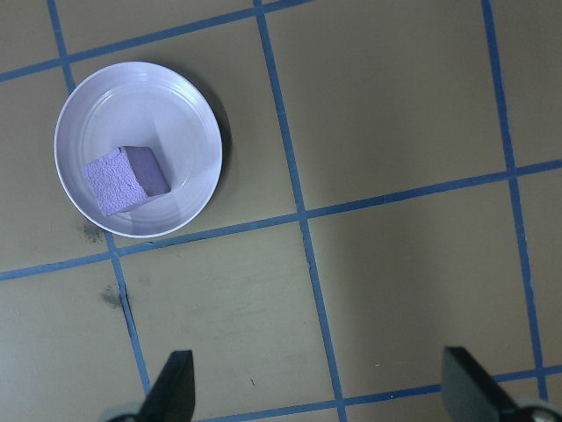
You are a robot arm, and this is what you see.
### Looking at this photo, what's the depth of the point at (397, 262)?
Maybe 477 millimetres.

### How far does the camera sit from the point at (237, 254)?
About 492 millimetres from the camera.

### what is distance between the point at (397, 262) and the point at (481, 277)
~98 millimetres

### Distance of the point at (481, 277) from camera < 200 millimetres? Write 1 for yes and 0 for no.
0

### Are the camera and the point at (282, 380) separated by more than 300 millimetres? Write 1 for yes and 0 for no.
1

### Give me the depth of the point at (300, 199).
478 millimetres or so.

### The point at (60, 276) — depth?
Estimated at 515 millimetres.

